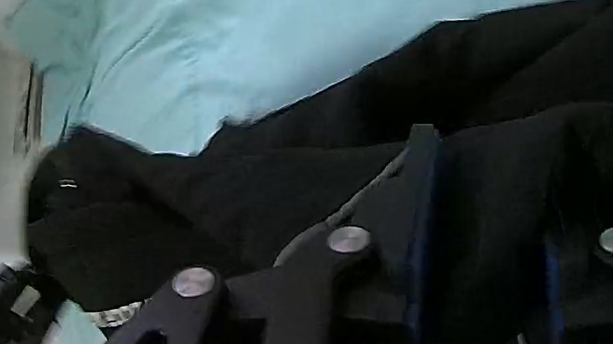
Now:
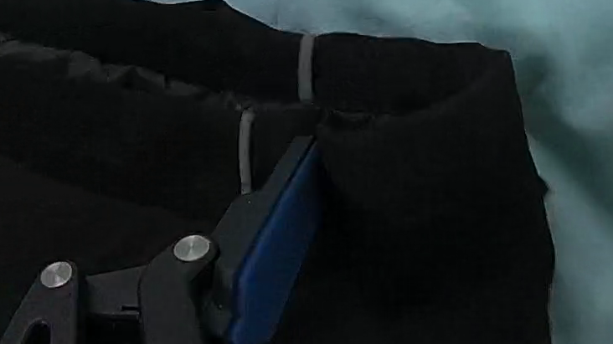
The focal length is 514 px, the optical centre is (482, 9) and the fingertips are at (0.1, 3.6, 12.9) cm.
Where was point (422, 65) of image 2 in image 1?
[574, 10]
